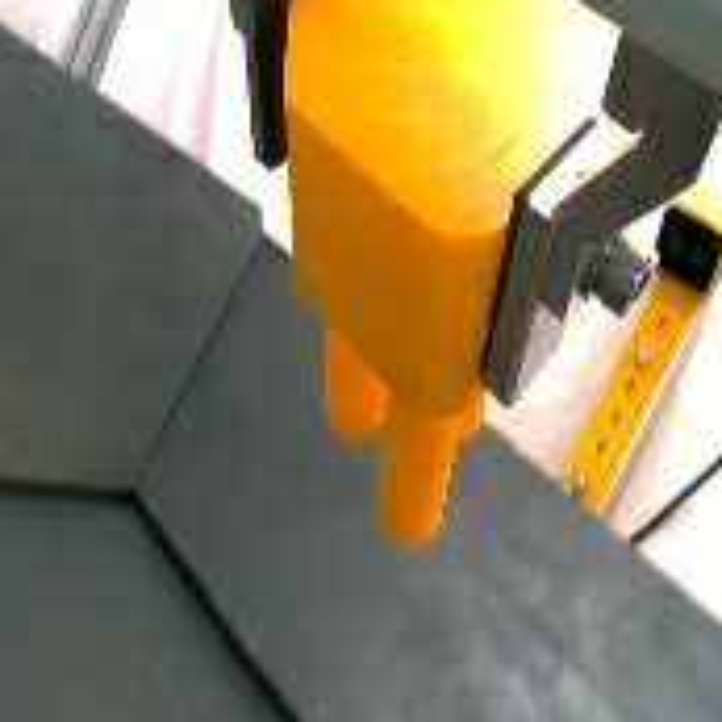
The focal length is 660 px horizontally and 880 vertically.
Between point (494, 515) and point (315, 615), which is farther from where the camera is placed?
point (494, 515)

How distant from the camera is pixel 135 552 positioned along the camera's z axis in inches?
15.11

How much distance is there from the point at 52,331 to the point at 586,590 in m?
0.33

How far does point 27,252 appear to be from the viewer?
14.72 inches

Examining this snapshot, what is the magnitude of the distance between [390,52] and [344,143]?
0.02 m

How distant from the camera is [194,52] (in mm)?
810

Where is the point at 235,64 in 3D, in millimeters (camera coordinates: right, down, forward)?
(-149, -264, 774)

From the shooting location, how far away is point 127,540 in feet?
1.27

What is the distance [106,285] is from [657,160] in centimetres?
38.7

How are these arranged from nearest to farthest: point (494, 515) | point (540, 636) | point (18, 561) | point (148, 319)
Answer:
point (18, 561) < point (540, 636) < point (494, 515) < point (148, 319)

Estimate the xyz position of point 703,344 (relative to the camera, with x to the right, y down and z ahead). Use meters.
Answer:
(0.258, -0.009, 0.494)

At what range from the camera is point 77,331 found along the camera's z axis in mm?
395

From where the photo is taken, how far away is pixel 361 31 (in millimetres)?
137

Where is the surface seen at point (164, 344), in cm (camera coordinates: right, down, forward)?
(-13.8, -0.9, 45.7)

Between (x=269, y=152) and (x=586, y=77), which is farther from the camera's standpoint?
(x=269, y=152)

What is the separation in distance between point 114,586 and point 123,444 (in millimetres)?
87

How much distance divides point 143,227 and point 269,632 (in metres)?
0.23

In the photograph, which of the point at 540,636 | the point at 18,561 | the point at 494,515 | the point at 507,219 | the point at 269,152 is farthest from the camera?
the point at 494,515

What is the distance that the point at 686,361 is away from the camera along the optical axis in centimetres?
48.2

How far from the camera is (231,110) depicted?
0.77 m

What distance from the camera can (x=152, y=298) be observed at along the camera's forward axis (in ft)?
1.49

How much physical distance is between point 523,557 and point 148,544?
0.23m
